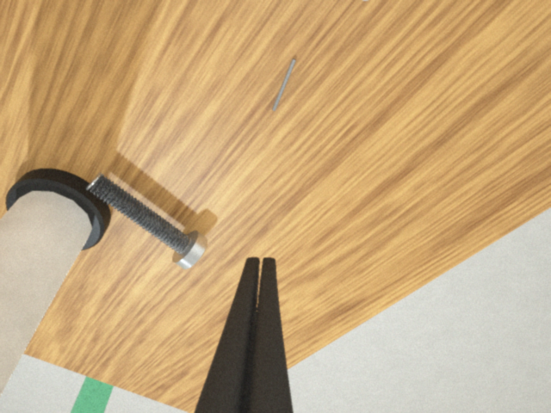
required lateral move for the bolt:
Left
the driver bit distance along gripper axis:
191 mm
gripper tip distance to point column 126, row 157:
249 mm
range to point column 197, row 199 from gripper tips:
243 mm
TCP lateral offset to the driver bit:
5 mm to the right
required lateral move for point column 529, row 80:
Right
